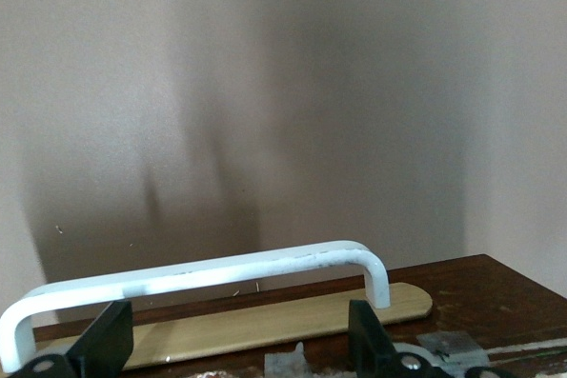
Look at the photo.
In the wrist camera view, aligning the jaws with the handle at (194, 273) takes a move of 0.8 inches left and 0.7 inches up.
